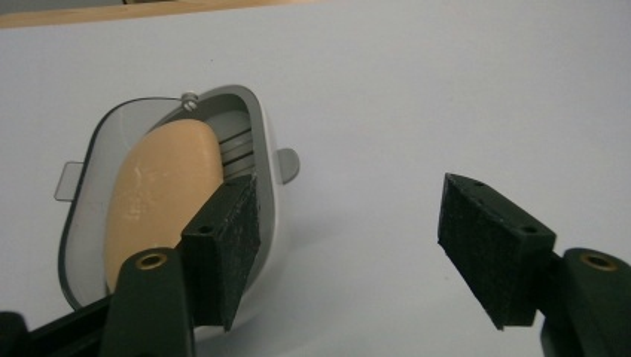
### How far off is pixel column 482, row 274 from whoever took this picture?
7.9 centimetres

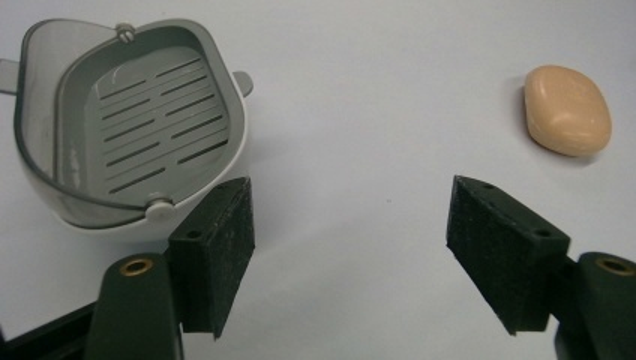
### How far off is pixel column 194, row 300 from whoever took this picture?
6.9 centimetres

